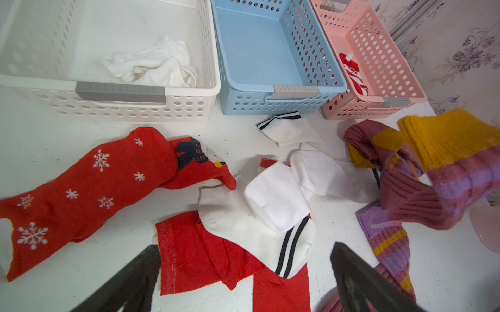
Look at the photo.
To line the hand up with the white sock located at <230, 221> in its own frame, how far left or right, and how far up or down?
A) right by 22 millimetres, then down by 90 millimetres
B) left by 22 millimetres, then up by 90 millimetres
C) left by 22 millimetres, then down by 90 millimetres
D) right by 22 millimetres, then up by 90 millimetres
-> C
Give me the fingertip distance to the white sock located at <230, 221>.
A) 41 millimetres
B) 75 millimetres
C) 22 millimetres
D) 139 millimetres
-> D
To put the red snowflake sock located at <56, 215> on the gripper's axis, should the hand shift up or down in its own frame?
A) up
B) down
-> B
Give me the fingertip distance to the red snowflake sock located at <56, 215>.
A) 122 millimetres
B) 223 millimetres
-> B
